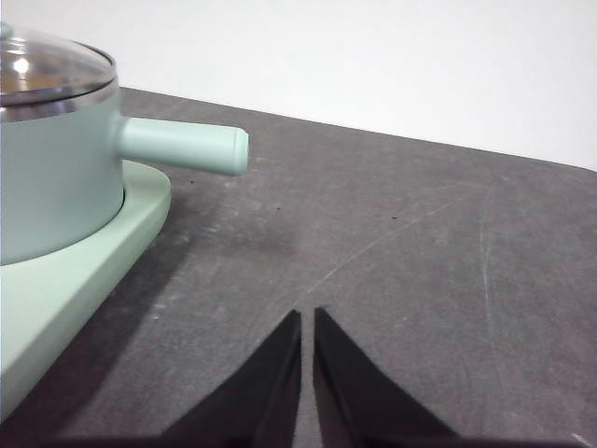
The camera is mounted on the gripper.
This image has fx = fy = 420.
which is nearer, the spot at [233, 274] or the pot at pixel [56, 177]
pot at pixel [56, 177]

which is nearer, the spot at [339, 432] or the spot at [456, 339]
spot at [339, 432]

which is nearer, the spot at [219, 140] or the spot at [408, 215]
spot at [219, 140]

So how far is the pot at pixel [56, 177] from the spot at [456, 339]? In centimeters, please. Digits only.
28.6

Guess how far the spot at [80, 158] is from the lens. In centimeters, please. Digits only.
23.9

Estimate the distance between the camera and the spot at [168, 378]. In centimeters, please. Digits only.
25.2

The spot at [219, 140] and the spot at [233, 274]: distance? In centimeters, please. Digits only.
12.3

